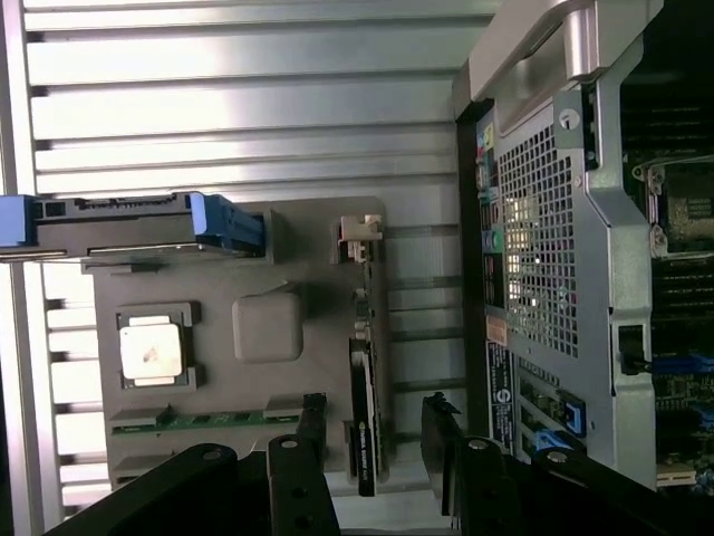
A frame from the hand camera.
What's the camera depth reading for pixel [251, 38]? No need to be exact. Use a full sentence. The camera is separated from pixel [251, 38] by 330 mm.
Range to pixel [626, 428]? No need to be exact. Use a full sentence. Pixel [626, 428] lies at roughly 172 mm from the camera.
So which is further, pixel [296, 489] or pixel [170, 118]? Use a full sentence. For pixel [296, 489] versus pixel [170, 118], the deeper object is pixel [170, 118].
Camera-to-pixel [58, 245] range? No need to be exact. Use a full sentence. Pixel [58, 245] has a depth from the camera of 176 mm.
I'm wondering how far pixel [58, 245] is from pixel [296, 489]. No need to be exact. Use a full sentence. In the real scene, pixel [296, 489] and pixel [58, 245] are separated by 151 mm, point to point.
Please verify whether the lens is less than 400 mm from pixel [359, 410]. yes
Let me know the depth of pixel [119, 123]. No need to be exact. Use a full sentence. From the lens, pixel [119, 123] is about 330 mm away.
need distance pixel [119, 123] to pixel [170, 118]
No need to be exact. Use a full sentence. The direct distance between pixel [119, 123] and pixel [170, 118] works out to 38 mm.
